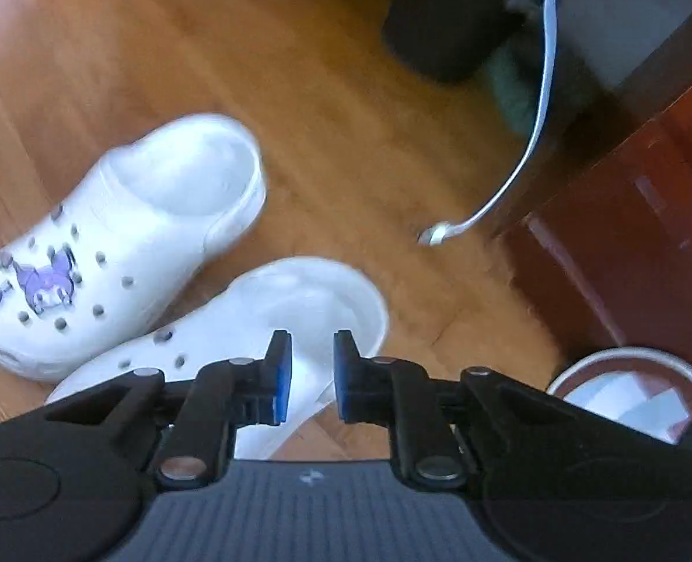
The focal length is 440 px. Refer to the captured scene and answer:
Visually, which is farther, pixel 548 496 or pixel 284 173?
pixel 284 173

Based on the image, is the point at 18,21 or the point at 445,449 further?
the point at 18,21

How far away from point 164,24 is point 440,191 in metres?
0.408

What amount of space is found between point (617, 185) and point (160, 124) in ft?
1.460

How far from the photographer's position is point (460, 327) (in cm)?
43.6

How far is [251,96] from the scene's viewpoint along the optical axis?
17.80 inches

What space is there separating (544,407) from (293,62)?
0.529 m

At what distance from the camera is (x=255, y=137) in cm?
43.0

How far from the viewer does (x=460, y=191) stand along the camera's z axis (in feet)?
1.713

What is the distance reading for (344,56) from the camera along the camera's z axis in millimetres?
549

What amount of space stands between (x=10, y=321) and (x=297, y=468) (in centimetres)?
24.7

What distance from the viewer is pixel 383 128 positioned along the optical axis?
0.515 meters

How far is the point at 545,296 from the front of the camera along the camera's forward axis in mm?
464

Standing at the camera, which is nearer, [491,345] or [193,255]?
[193,255]

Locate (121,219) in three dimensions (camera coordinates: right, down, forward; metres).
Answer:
(-0.138, -0.036, 0.243)

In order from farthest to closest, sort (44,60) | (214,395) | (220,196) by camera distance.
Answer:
(44,60) → (220,196) → (214,395)

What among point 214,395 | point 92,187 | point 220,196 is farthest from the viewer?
point 220,196

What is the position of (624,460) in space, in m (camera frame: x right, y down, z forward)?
(0.048, 0.031, 0.059)

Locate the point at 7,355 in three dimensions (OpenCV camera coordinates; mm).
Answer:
(-212, 53, 214)

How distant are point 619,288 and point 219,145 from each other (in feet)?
1.294

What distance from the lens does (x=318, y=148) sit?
1.504ft

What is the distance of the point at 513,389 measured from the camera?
3.56 inches

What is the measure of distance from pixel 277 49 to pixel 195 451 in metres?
0.549
